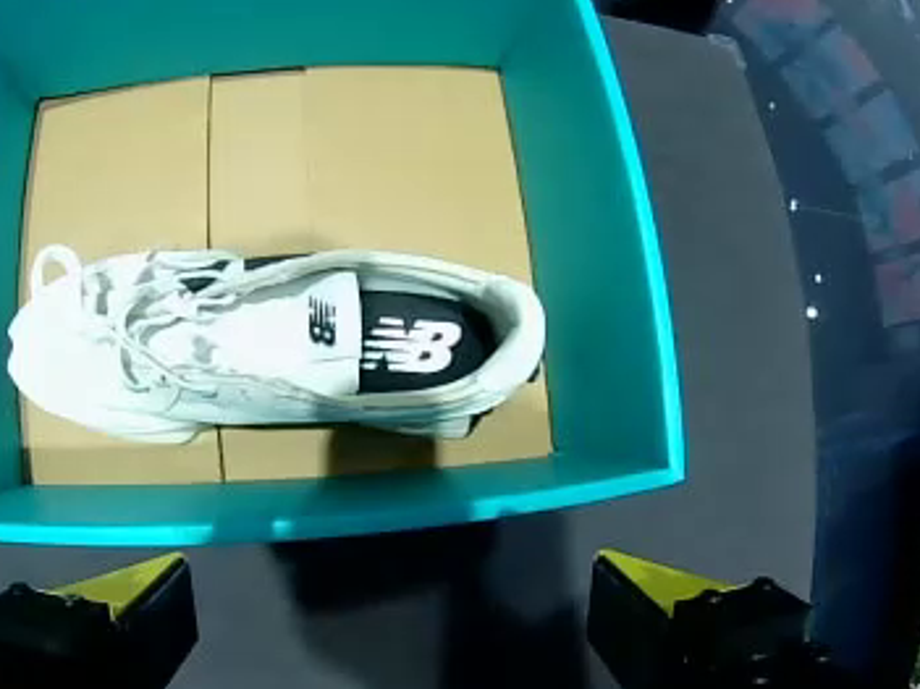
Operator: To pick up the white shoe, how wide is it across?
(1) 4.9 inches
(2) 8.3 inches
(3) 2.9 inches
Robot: 3
